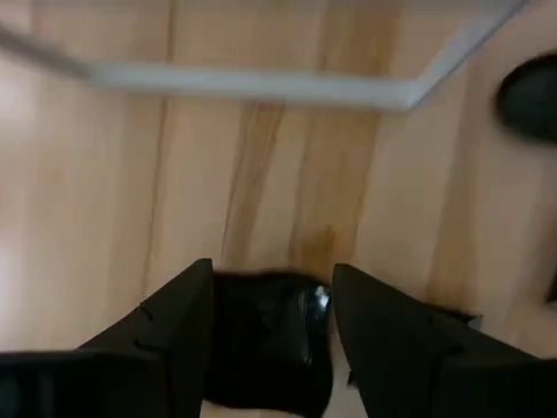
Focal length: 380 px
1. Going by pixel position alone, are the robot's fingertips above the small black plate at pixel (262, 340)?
yes
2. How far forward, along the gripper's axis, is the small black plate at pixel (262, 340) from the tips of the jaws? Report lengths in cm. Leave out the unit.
10.0
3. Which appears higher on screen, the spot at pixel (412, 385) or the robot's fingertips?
the robot's fingertips
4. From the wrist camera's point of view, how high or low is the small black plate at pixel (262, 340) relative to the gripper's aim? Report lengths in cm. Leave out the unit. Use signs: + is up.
-10.3
